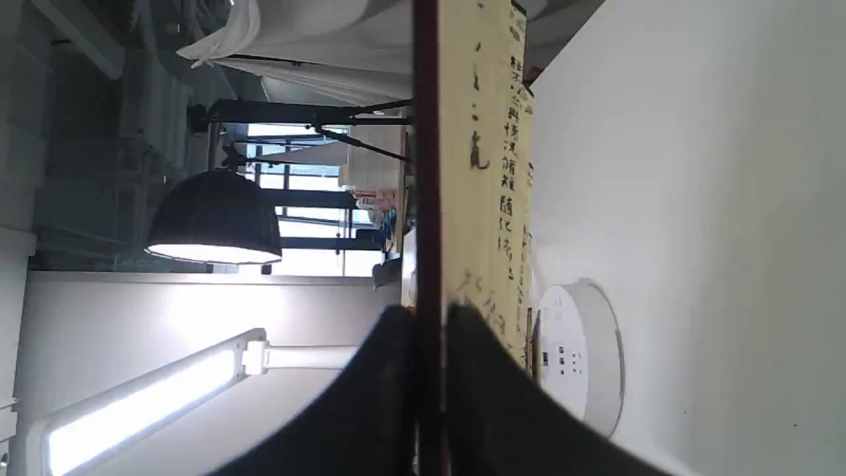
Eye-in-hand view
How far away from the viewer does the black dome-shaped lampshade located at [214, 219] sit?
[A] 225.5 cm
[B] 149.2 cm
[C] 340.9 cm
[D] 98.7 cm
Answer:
C
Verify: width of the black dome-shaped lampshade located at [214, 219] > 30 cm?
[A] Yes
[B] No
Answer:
A
